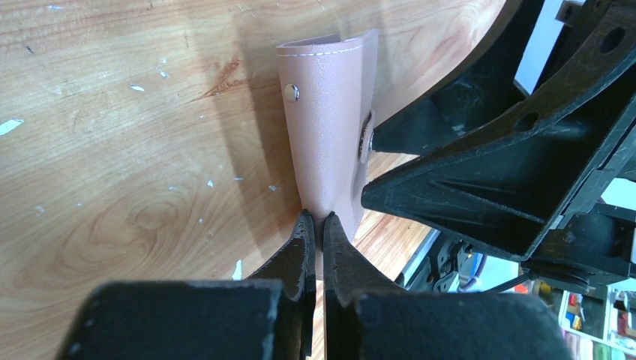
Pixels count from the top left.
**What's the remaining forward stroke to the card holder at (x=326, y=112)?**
17 mm ahead.

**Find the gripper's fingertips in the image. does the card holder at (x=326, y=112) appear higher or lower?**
In the image, the card holder at (x=326, y=112) appears higher than the gripper's fingertips.

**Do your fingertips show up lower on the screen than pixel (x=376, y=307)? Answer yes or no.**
No.

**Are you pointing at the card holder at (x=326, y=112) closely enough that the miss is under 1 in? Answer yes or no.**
no

